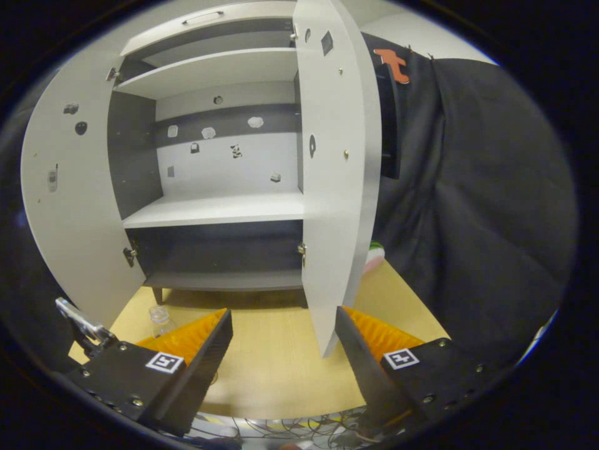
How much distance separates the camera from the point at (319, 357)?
39.4 cm
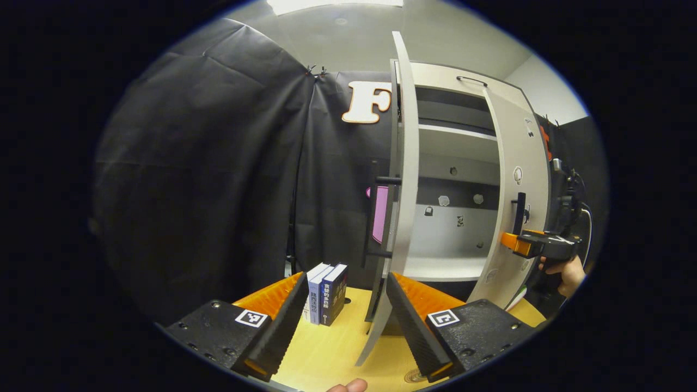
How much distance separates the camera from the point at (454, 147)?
49.5 cm
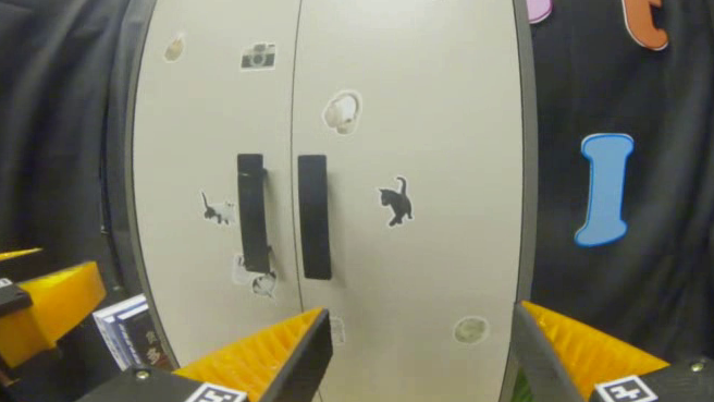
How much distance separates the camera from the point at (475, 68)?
32.7 cm
